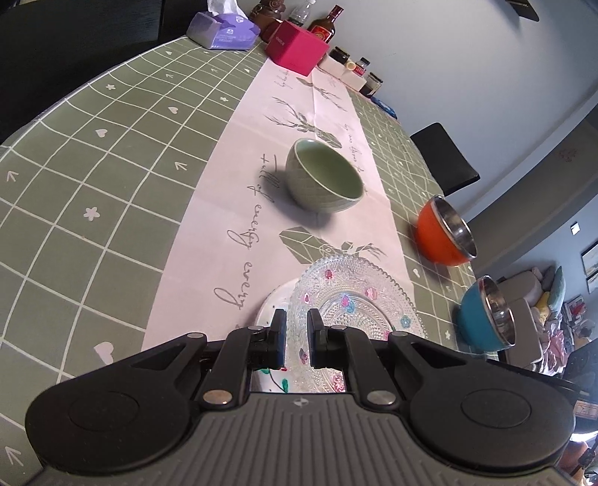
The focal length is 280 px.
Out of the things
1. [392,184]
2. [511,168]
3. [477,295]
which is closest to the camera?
[477,295]

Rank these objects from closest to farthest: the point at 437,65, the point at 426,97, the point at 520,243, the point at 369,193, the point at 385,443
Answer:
the point at 385,443
the point at 369,193
the point at 437,65
the point at 426,97
the point at 520,243

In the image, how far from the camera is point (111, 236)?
17.7cm

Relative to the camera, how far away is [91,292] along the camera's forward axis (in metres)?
0.15

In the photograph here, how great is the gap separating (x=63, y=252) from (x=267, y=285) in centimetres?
17.0

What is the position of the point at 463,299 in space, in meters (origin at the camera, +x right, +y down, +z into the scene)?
(0.264, 0.080, 0.389)

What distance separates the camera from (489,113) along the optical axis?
1.02 meters

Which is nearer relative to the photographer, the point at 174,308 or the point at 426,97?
the point at 174,308

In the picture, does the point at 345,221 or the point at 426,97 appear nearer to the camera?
the point at 345,221

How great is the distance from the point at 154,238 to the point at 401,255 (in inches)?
13.13

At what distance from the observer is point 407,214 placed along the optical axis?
496 mm

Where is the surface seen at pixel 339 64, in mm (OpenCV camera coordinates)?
(149, -695, 871)

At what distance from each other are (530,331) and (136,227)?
2765 mm

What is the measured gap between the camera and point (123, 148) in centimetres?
22.2

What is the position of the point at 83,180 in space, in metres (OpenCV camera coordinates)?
(-0.186, -0.060, 0.181)

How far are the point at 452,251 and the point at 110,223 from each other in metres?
0.44

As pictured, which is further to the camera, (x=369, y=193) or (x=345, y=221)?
(x=369, y=193)

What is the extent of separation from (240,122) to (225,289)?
0.856 ft

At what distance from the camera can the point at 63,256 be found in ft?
0.48

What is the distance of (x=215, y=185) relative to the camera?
267 mm

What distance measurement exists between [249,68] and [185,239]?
0.49 metres

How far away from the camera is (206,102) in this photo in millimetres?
343

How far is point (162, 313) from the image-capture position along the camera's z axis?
17.3cm
